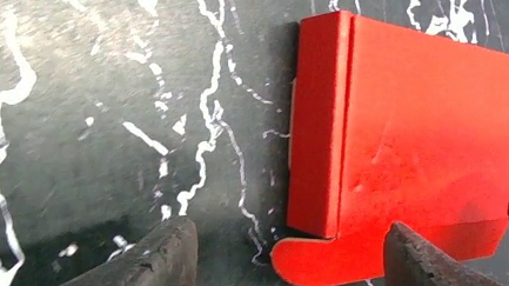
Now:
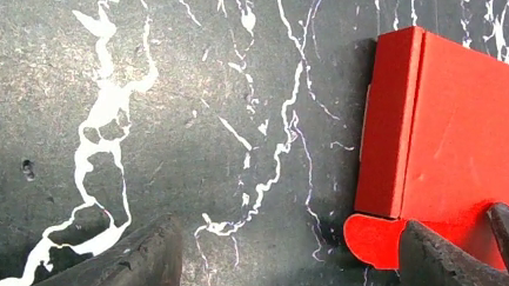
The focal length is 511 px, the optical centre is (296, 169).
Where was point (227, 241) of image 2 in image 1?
hidden
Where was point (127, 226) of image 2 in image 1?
[19, 267]
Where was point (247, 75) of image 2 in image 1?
[153, 66]
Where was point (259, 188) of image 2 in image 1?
[181, 197]
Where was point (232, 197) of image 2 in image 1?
[148, 212]
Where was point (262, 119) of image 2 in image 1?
[177, 116]
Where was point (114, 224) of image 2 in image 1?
[1, 268]
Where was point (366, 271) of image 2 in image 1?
hidden
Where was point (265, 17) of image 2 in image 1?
out of view
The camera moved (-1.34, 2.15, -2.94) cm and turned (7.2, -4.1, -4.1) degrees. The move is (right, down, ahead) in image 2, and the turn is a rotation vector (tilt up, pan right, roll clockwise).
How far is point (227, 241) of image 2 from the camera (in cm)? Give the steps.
Same point in image 1: hidden, so can't triangulate
Depth ≈ 19.6 cm
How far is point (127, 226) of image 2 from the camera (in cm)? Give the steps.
Same point in image 1: (19, 267)
Lens distortion: small
With the camera's turn undone = (19, 267) rotated by (-7.2, 4.1, 4.1) degrees = (49, 312)
Shift in y = 312 − 226 = 86 px
Pixels from centre = 312 − 169 = 143 px
Depth = (focal length × move down − pixels from centre × move ahead) ÷ shift = (511 × 2.15 − 143 × (-2.94)) ÷ 86 = (1098.65 − (-420.42)) ÷ 86 = 1519.07 ÷ 86 = 17.7 cm
